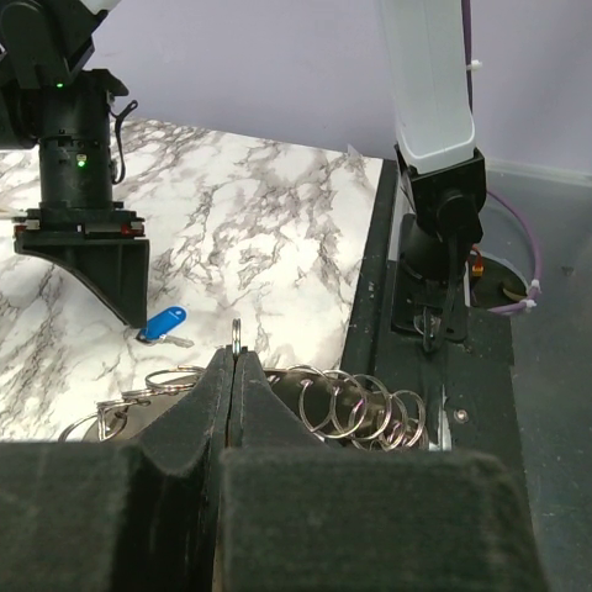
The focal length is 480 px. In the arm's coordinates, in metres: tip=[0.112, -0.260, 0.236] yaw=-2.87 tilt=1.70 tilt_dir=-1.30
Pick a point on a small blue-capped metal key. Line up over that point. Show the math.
Small blue-capped metal key: at (169, 320)
Spot straight below the gripper: below the image
Offset right in the image ≈ -0.073 m
Offset up in the image ≈ 0.229 m
Image right, in the arm's axes = (cos(yaw), sin(yaw)) = (cos(-2.87), sin(-2.87)) = (-0.963, -0.268)
Image up, in the arm's axes = (-sin(yaw), cos(yaw)) = (0.268, -0.963)
Move = offset right × image right + offset up × image up = -0.073 × (-0.963, -0.268) + 0.229 × (0.268, -0.963) = (0.132, -0.201) m
Target = tip + move = (0.112, -0.260) + (0.132, -0.201) = (0.244, -0.461) m
Distance to move = √(0.132² + (-0.201)²) = 0.240 m
Lined up before the move (within 0.02 m)? 0.240 ≥ 0.02, so no
